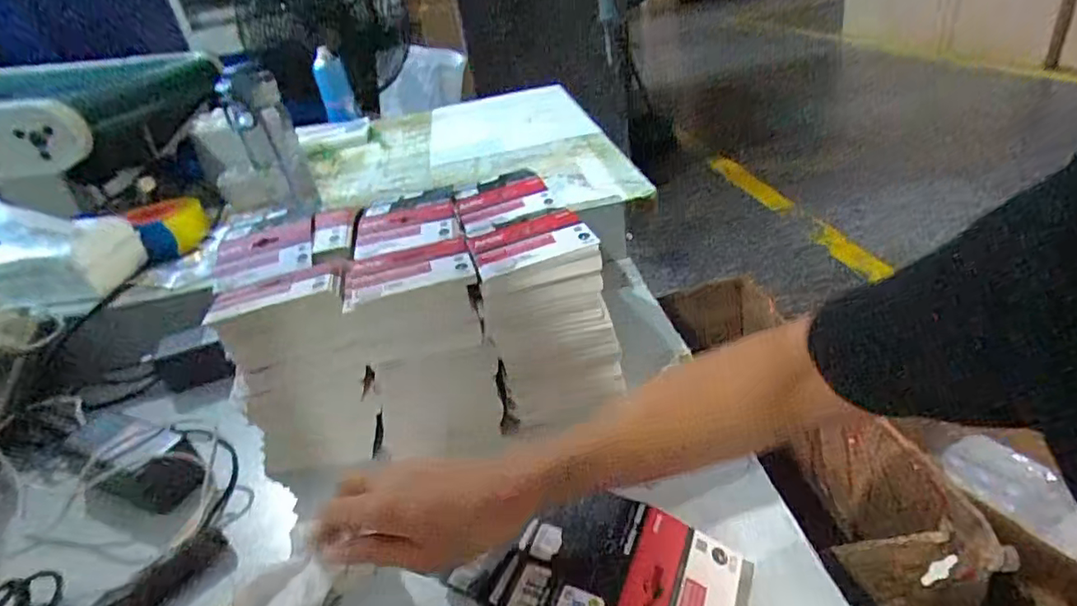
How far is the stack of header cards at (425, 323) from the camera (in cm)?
57.5
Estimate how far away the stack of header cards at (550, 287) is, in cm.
58.4
